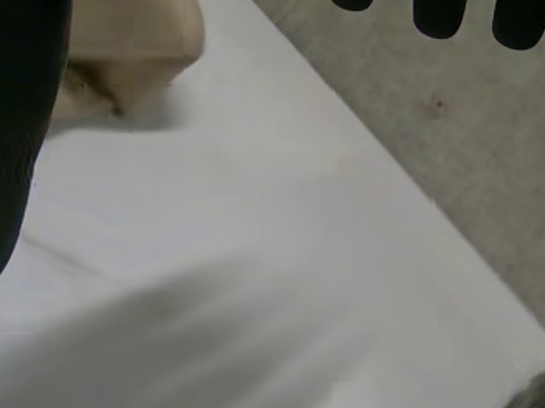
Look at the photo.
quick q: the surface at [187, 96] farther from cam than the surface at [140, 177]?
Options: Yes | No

Yes

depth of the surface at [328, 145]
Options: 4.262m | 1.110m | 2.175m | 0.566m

0.566m

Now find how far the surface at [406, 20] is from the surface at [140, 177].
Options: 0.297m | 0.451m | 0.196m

0.451m

